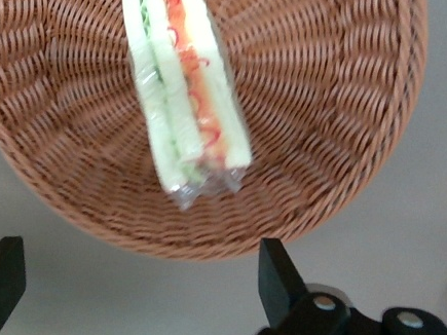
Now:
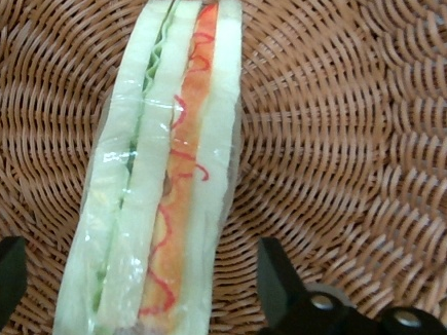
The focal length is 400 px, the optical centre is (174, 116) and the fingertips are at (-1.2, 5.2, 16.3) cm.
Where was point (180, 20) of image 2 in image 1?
out of view
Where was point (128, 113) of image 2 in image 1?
[145, 51]
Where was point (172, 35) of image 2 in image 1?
out of view
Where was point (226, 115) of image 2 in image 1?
[203, 21]
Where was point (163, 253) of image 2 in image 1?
[202, 114]
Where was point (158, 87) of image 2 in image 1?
[155, 28]
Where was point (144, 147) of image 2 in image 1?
[163, 65]
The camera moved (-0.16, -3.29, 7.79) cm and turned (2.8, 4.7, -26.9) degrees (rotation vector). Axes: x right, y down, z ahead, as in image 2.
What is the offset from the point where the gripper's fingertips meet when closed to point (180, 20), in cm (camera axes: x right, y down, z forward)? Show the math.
Same point in image 1: out of view, so can't triangulate
Depth by eye ≈ 17.4 cm
Right of the camera = (x - centre x) · depth / focal length = (180 - 174) · 17.4 / 400 = 0.3 cm
Down from the camera = (y - centre y) · depth / focal length = (20 - 116) · 17.4 / 400 = -4.2 cm
Offset = (right, down, depth) - fingertips = (0.3, -4.2, 17.4) - (-1.2, 5.2, 16.3) = (1.5, -9.4, 1.1) cm
Between the fingers? no
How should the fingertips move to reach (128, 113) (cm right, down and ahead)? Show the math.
Same point in image 1: (145, 51)
Lens distortion: small
Without the rotation = (145, 51) rotated by (-2.8, -4.7, 26.9) degrees = (141, 56)
Parallax in y = 56 - 113 = -57 px
Pixels from centre = 56 - 116 = -60 px
Depth = (focal length · move down - pixels from centre · move ahead) / parallax = (400 · (-3.29) - (-60) · 7.79) / (-57) = (-1316 - (-467.4)) / (-57) = -848.6 / (-57) = 14.9 cm
Right of the camera = (x - centre x) · depth / focal length = (128 - 174) · 14.9 / 400 = -1.7 cm
Down from the camera = (y - centre y) · depth / focal length = (113 - 116) · 14.9 / 400 = -0.1 cm
Offset = (right, down, depth) - fingertips = (-1.7, -0.1, 14.9) - (-1.2, 5.2, 16.3) = (-0.5, -5.3, -1.4) cm
Between the fingers? no
